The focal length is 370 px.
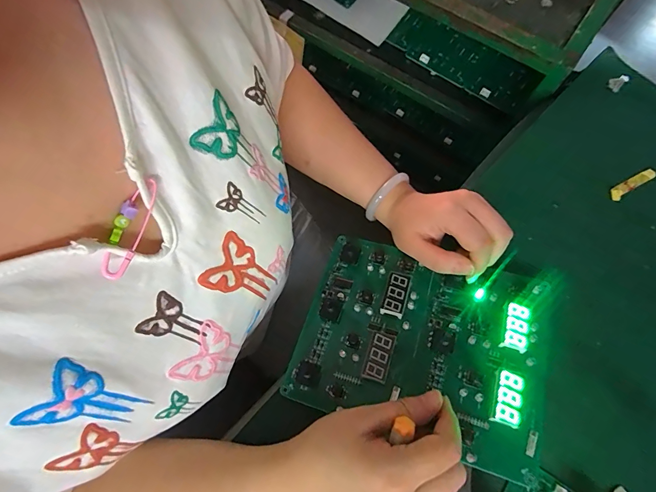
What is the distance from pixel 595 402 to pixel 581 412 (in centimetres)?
1.6

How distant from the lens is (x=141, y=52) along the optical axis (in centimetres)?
18.5

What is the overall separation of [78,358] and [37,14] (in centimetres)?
16.5

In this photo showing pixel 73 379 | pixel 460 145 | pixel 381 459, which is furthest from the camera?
pixel 460 145

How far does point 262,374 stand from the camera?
0.551m

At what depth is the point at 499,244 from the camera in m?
0.311

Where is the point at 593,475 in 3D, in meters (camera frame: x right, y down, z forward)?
(0.219, 0.189, 0.305)

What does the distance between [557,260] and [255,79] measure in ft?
1.041

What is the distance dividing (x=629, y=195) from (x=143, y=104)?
1.444ft

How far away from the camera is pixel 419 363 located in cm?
31.3

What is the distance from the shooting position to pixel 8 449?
0.625 feet

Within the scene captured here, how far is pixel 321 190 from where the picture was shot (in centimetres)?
59.6

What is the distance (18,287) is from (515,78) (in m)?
0.608

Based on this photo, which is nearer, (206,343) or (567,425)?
(206,343)

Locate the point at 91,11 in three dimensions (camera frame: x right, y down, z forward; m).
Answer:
(-0.108, -0.107, 0.167)

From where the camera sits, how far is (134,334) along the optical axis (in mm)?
220

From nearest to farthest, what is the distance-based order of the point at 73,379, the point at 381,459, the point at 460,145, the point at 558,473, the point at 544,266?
the point at 73,379, the point at 381,459, the point at 558,473, the point at 544,266, the point at 460,145

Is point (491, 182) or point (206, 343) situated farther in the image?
point (491, 182)

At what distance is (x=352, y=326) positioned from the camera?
0.336 meters

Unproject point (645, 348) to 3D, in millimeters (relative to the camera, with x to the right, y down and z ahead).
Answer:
(287, 93, 336)

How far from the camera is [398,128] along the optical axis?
0.695 m

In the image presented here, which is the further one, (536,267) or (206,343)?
(536,267)

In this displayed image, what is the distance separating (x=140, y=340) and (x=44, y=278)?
0.216 feet
